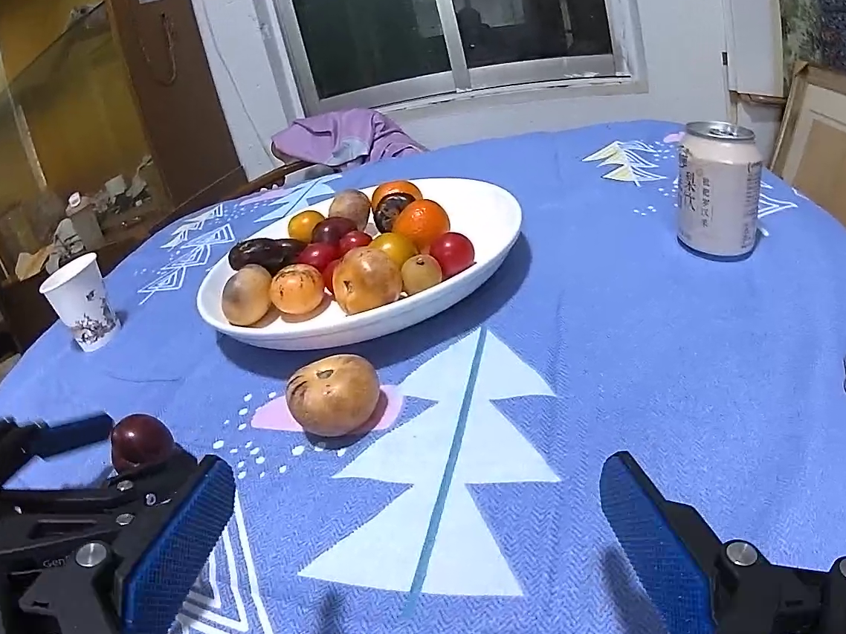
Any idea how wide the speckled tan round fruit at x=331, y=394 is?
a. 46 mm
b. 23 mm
a. 46 mm
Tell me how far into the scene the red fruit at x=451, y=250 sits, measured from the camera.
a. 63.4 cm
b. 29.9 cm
b. 29.9 cm
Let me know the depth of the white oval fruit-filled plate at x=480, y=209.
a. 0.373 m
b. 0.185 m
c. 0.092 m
a. 0.373 m
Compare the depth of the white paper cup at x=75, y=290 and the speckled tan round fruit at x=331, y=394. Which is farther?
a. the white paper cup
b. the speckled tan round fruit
a. the white paper cup
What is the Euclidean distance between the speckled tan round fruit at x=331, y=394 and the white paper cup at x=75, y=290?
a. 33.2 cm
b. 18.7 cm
a. 33.2 cm
